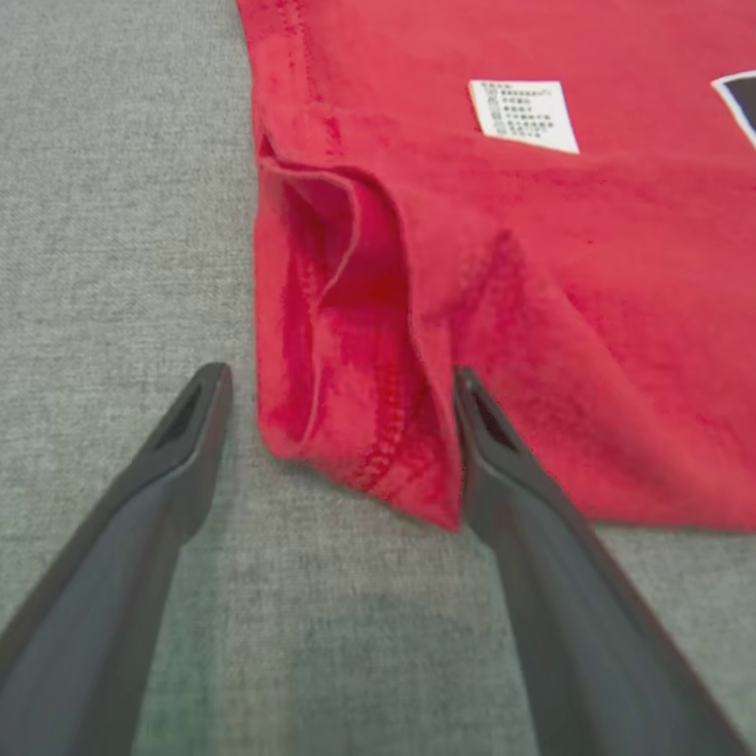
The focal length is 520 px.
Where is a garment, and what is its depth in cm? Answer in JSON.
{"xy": [709, 287], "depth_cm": 11.5}
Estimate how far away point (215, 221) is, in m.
0.124
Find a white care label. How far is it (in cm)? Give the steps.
Location: (518, 105)
Edges: (478, 115), (568, 117)
Size in the image = √((568 − 478)² + (117 − 115)²) = 90 px
Physical size ≈ 2.5 cm
Depth = focal length × physical size / size in the image = 520 × 2.5 / 90 = 14.4 cm
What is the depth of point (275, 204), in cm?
12.0
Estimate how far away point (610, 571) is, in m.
0.064
